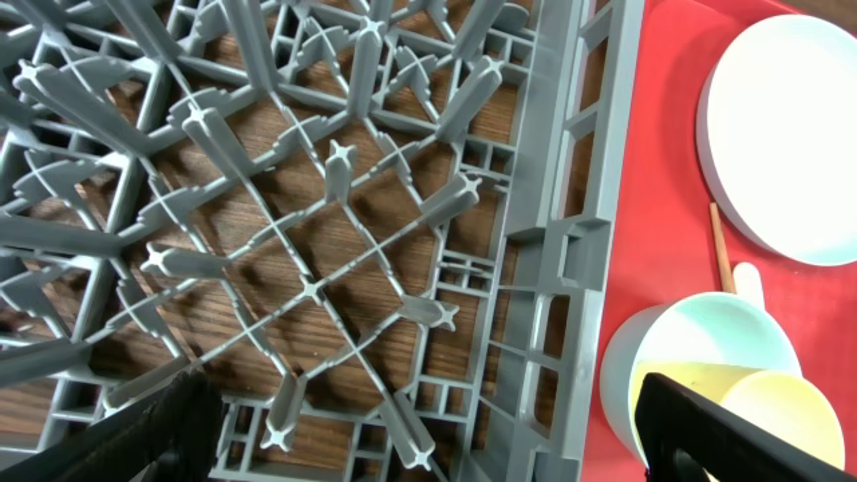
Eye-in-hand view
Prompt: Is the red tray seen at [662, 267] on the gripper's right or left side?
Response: right

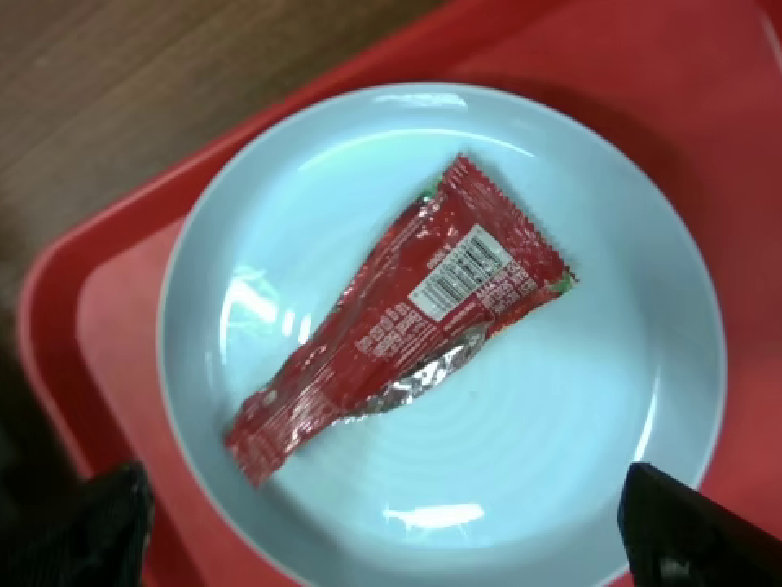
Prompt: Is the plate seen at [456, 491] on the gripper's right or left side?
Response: right

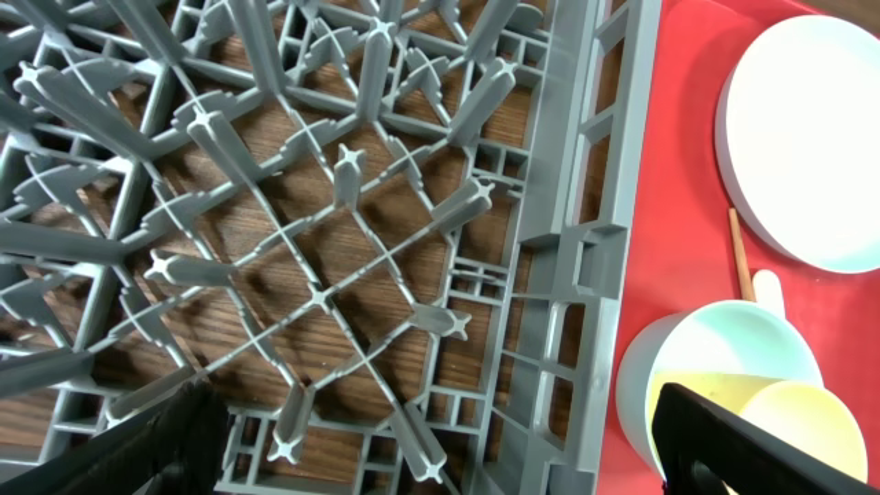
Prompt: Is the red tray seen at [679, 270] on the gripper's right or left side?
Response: right

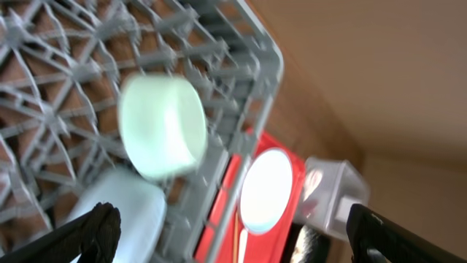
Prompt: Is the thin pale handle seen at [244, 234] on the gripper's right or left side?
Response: right

